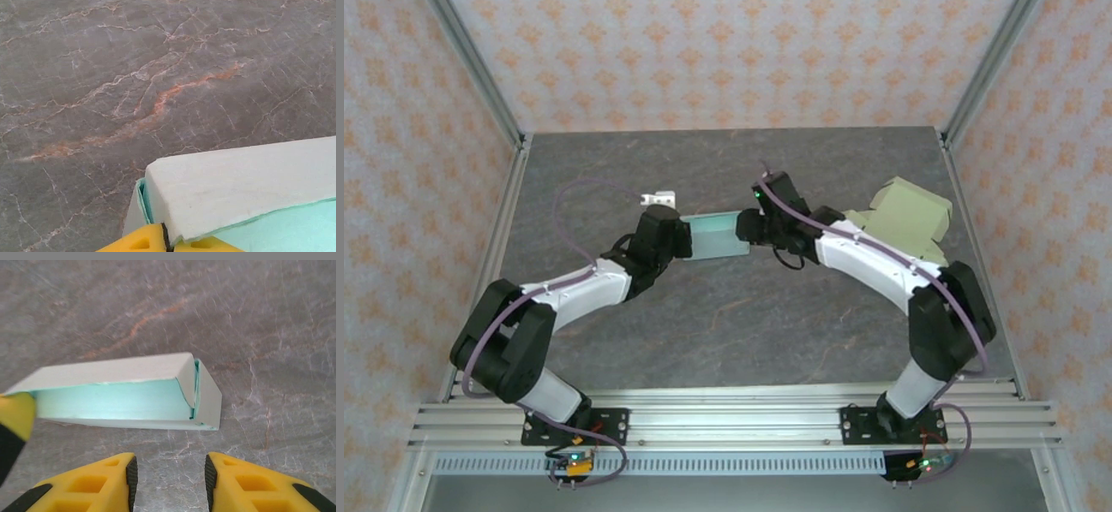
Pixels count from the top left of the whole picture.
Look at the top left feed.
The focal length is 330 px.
> For alignment with the box @ [280, 181], would you move the gripper left or right?
Right
> Should the gripper go up or down in the onboard camera view so it's aimed squarely at the box @ [280, 181]?
Up
> Along the viewing direction, how far away is the box @ [280, 181]? [centimeters] No need to be exact. Spell it out.
Ten centimetres
